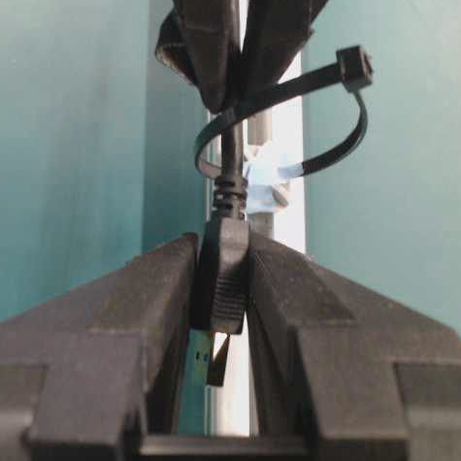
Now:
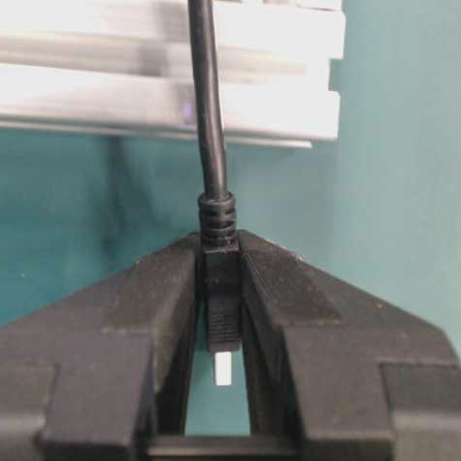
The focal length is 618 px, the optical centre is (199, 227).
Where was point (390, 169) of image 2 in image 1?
out of view
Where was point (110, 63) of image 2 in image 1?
out of view
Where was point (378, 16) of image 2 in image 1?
out of view
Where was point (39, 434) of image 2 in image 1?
on the gripper
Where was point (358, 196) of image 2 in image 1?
out of view
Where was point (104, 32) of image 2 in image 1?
out of view
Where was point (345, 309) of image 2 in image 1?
on the gripper
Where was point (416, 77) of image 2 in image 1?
out of view
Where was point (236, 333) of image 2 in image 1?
moved
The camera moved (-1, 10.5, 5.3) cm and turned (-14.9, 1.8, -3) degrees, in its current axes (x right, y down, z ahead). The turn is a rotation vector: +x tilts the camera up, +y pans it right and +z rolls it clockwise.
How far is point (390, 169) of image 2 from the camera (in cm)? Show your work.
Match in image 1: out of view, so can't triangulate
Estimated depth ≈ 17.3 cm
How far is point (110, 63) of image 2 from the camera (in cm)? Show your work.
Match in image 1: out of view, so can't triangulate
Estimated depth ≈ 13.7 cm
